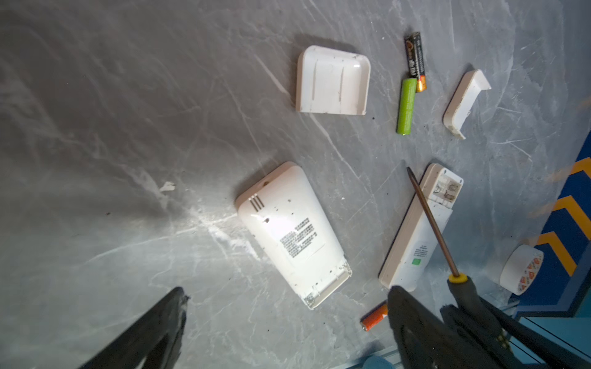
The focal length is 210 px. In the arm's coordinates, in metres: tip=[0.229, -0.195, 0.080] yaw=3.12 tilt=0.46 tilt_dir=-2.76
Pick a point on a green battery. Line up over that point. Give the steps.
Green battery: pixel (409, 83)
Going straight down, the gripper lands at: (251, 237)
Error right in the picture ≈ 0.140 m
Error up in the picture ≈ 0.100 m
Picture right, in the arm's axes = (cos(yaw), sin(yaw)) = (cos(3.12), sin(3.12)) = (-1.000, 0.022)
Picture up, in the arm's axes = (-sin(yaw), cos(yaw)) = (-0.022, -1.000)
Move = error right × picture right + error up × picture up = 0.140 × (-1.000, 0.022) + 0.100 × (-0.022, -1.000) = (-0.142, -0.097) m
New position = tip + move = (0.229, -0.195) + (-0.142, -0.097) = (0.087, -0.292) m
Length of the move = √((-0.142)² + (-0.097)²) = 0.172 m
Lined up to begin with (within 0.02 m)? 0.172 ≥ 0.02, so no
